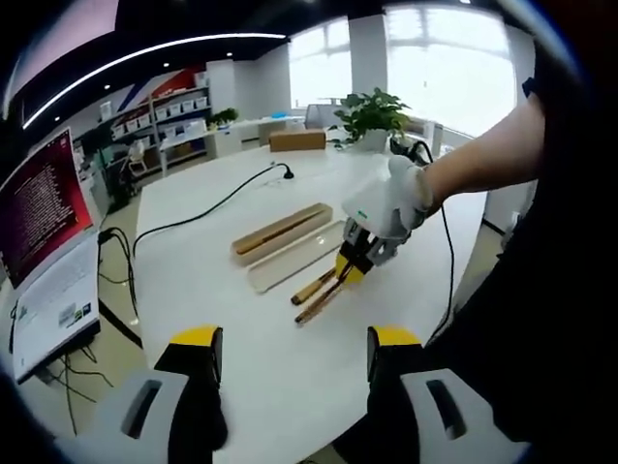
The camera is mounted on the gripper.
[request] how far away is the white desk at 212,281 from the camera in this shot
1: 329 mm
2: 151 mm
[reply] 1
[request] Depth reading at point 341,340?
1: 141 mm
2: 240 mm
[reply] 2
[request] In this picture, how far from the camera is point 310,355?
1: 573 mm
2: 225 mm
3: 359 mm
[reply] 2
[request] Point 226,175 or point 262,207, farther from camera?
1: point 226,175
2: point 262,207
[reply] 1
